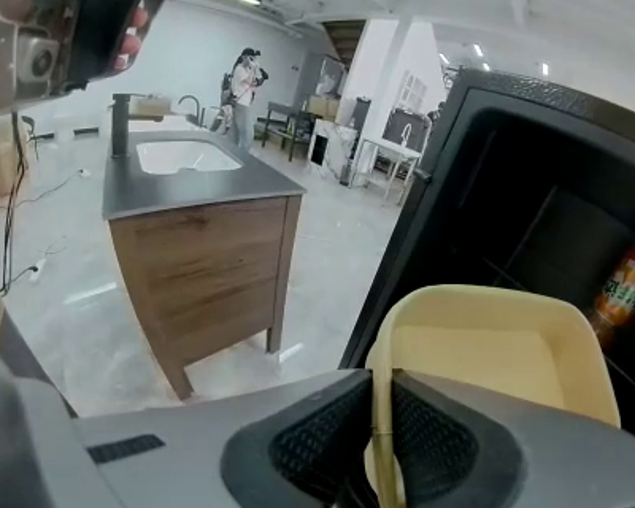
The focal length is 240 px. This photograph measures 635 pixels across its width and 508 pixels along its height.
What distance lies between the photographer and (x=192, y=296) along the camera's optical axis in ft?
2.143

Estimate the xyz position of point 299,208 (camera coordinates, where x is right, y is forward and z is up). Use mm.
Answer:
(-56, 721, 134)

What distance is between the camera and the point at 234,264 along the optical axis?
690mm

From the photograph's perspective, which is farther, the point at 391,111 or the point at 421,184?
the point at 391,111

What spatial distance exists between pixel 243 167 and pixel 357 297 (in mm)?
1136

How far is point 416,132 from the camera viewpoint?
3013 millimetres

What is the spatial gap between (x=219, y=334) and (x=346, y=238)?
5.232ft

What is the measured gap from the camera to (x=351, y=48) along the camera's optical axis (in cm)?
396.6

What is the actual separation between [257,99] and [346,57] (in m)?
2.218

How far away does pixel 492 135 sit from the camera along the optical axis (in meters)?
0.172

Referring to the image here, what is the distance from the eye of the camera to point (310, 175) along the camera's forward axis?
3.689m

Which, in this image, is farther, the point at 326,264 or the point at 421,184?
the point at 326,264

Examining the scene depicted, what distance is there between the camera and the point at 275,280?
33.34 inches

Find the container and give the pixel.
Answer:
(513, 354)

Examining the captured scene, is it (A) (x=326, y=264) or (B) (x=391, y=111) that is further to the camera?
(B) (x=391, y=111)

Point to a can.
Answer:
[627, 286]

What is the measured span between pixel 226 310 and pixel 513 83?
0.842 meters

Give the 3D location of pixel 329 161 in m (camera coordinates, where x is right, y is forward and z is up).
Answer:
(0.141, 3.546, 1.410)

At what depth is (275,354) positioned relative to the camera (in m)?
1.126
